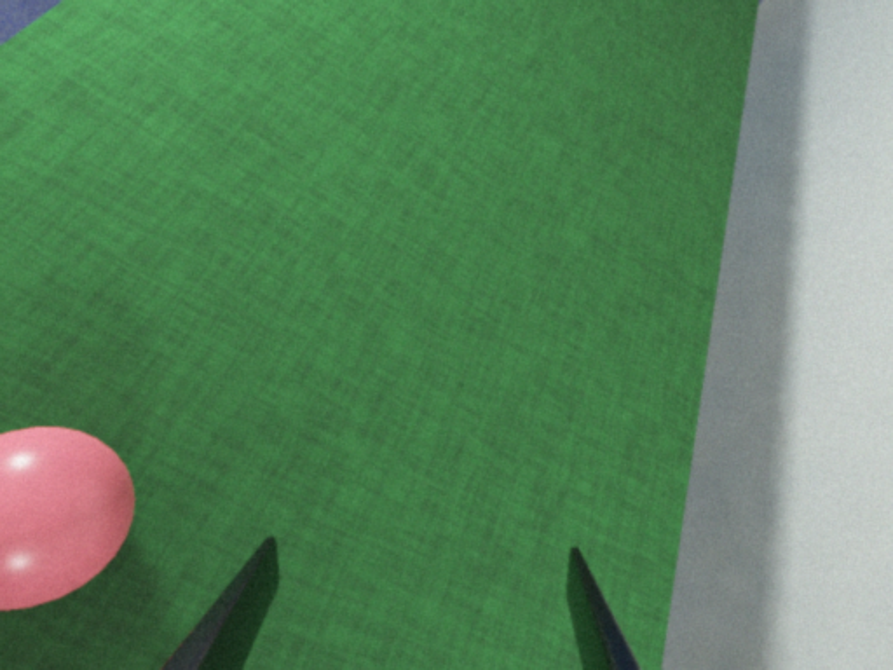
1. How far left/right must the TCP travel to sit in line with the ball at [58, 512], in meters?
0.130 m left or so.
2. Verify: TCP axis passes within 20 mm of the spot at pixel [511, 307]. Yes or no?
no
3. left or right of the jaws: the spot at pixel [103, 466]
Left!
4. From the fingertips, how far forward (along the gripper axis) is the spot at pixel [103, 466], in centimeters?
Looks like 5.2 cm.
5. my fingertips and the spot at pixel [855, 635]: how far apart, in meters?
The fingertips are 0.430 m from the spot at pixel [855, 635].
